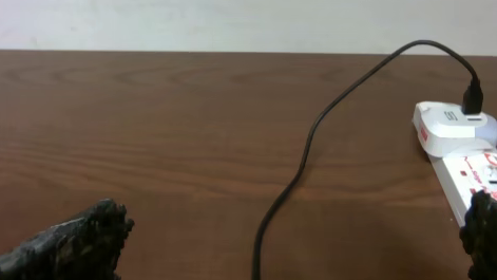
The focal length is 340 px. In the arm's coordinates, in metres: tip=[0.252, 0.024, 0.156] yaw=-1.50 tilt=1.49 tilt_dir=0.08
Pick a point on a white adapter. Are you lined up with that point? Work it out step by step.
White adapter: pixel (457, 136)
Where the gripper would land if lowered straight down: below the picture
Gap right in the picture ≈ 0.153 m
Gap up in the picture ≈ 0.201 m
Picture right, in the arm's axes = (cos(yaw), sin(yaw)) = (cos(-1.50), sin(-1.50)) = (0.071, -0.997)
Picture up, in the arm's axes = (-sin(yaw), cos(yaw)) = (0.997, 0.071)
Move = gap right · picture right + gap up · picture up = 0.153 · (0.071, -0.997) + 0.201 · (0.997, 0.071) = (0.211, -0.138) m
Goal = tip + move = (0.252, 0.024) + (0.211, -0.138) = (0.463, -0.114) m
Length of the move = √(0.211² + (-0.138)²) = 0.252 m
Lined up (within 0.02 m)? 0.252 ≥ 0.02, so no
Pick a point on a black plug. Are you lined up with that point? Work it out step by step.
Black plug: pixel (472, 106)
Where the gripper would land if lowered straight down: below the picture
Gap right in the picture ≈ 0.171 m
Gap up in the picture ≈ 0.221 m
Picture right, in the arm's axes = (cos(yaw), sin(yaw)) = (cos(-1.50), sin(-1.50)) = (0.071, -0.997)
Picture up, in the arm's axes = (-sin(yaw), cos(yaw)) = (0.997, 0.071)
Move = gap right · picture right + gap up · picture up = 0.171 · (0.071, -0.997) + 0.221 · (0.997, 0.071) = (0.232, -0.155) m
Goal = tip + move = (0.252, 0.024) + (0.232, -0.155) = (0.484, -0.131) m
Length of the move = √(0.232² + (-0.155)²) = 0.279 m
Lined up (within 0.02 m)? 0.279 ≥ 0.02, so no
